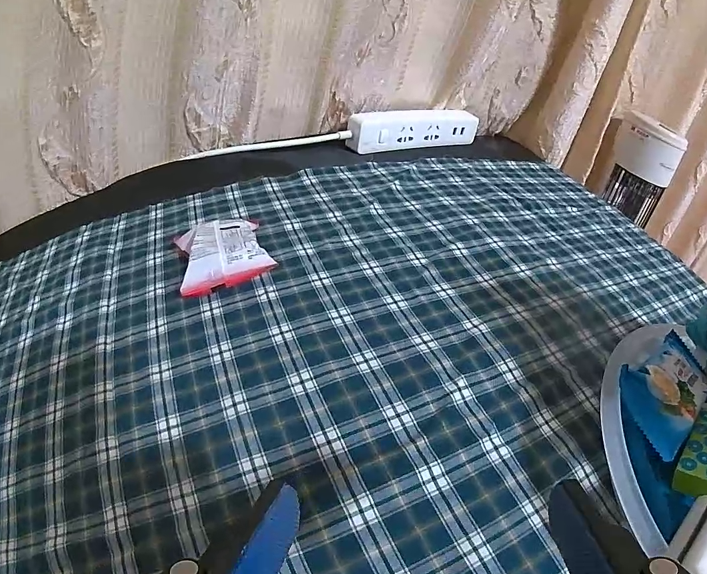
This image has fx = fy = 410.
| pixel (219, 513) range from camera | 156mm |
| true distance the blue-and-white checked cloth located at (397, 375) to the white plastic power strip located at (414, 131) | 370mm |
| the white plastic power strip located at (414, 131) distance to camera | 492mm |
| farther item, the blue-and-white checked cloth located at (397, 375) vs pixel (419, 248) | pixel (419, 248) |
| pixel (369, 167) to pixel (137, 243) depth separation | 121mm |
